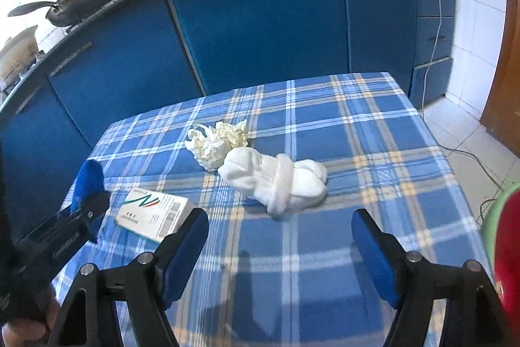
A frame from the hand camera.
the cloth wad at (x=287, y=186) overall length:
8.4 cm
estimated width of the cloth wad at (x=287, y=186):
4.2 cm
the cloth wad at (x=287, y=186) camera distance:
16.8 cm
